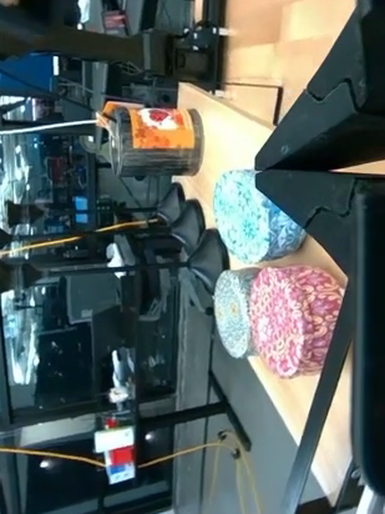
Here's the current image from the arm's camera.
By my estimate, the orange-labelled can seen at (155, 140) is 41.0 cm from the camera.
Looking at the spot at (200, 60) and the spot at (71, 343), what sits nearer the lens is the spot at (200, 60).
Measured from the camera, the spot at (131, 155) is 41.1 cm away.
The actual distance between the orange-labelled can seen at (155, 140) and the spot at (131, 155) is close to 2.9 cm.
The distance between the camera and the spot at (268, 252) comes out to 24.8 cm.
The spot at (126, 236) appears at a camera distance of 239.0 cm.
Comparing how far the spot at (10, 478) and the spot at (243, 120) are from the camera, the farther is the spot at (10, 478).
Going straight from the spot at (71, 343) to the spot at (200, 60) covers 346.6 cm.
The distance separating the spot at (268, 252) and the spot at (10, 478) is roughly 445.1 cm.
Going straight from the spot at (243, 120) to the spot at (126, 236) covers 210.2 cm.
